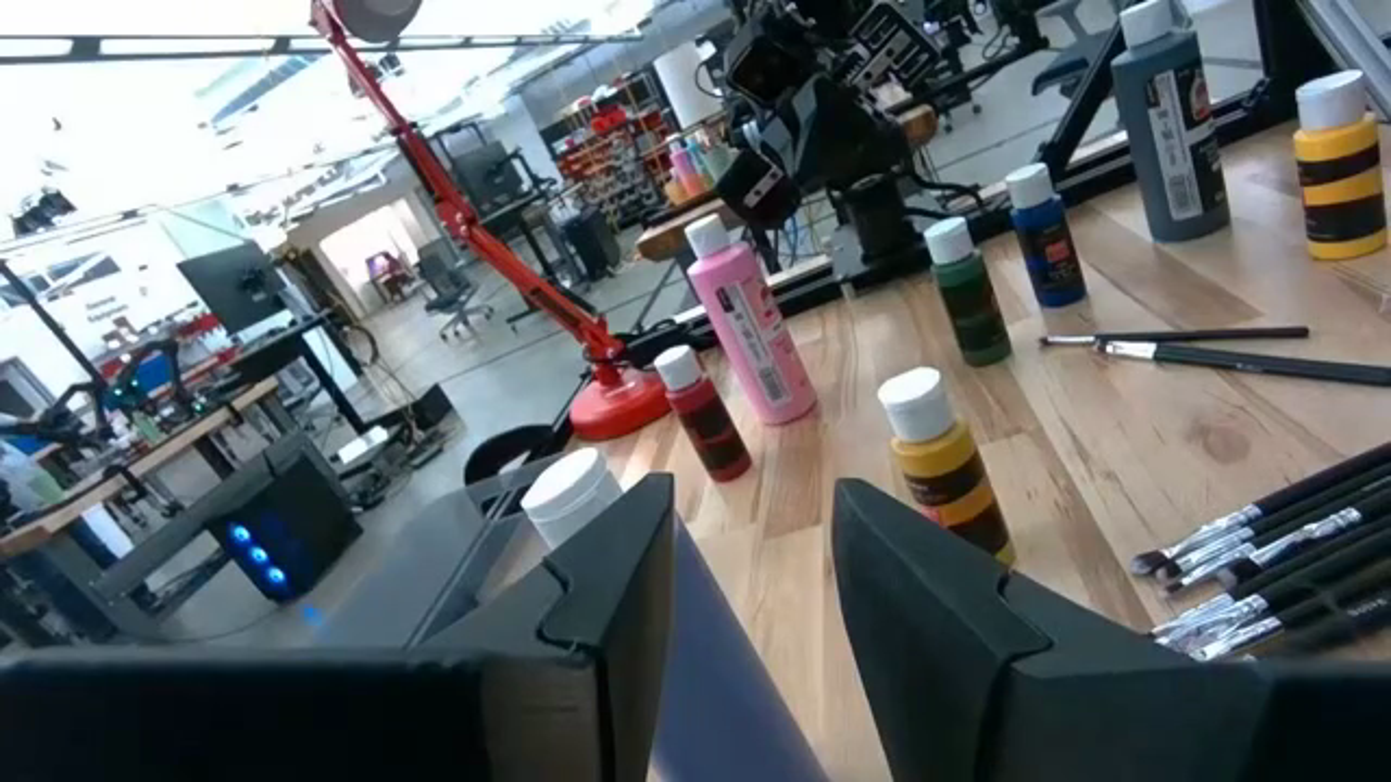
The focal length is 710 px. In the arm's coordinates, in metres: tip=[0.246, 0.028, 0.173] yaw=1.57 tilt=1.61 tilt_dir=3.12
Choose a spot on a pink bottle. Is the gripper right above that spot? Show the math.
Pink bottle: at (727, 272)
Where the gripper would land: below the picture
Gap right in the picture ≈ 0.003 m
Gap up in the picture ≈ 0.402 m
Picture right, in the arm's axes = (cos(yaw), sin(yaw)) = (cos(1.57), sin(1.57)) = (0.001, 1.000)
Picture up, in the arm's axes = (-sin(yaw), cos(yaw)) = (-1.000, 0.001)
Move = gap right × picture right + gap up × picture up = 0.003 × (0.001, 1.000) + 0.402 × (-1.000, 0.001) = (-0.402, 0.003) m
New position = tip + move = (0.246, 0.028) + (-0.402, 0.003) = (-0.156, 0.031) m
Length of the move = √((-0.402)² + 0.003²) = 0.402 m
Lined up (within 0.02 m)? 0.402 ≥ 0.02, so no
